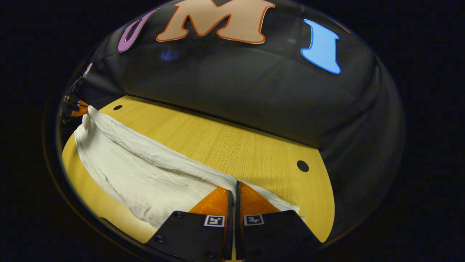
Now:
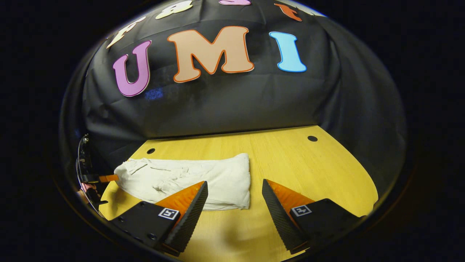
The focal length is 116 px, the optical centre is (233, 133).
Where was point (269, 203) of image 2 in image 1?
on the gripper
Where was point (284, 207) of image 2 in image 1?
on the gripper
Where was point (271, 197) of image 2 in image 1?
on the gripper
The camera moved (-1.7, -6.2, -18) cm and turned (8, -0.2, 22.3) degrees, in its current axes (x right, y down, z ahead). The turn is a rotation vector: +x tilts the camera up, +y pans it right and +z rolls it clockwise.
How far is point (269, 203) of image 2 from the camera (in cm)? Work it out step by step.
In image 1: it moves with the camera, so can't triangulate
Estimated depth ≈ 10.6 cm
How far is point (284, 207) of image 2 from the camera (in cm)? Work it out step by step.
In image 1: it moves with the camera, so can't triangulate
Estimated depth ≈ 7.6 cm
